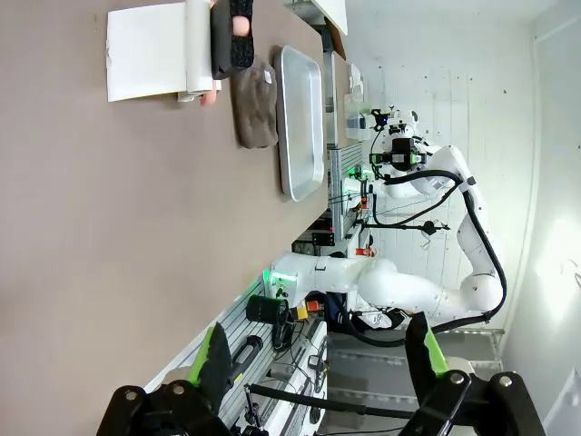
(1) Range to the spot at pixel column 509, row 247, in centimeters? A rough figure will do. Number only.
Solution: 335
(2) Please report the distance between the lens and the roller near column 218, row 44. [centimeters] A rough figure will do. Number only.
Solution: 27
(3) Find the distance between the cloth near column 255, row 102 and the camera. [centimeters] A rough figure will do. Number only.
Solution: 55
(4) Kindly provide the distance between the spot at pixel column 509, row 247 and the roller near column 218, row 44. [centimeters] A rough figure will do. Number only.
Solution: 405
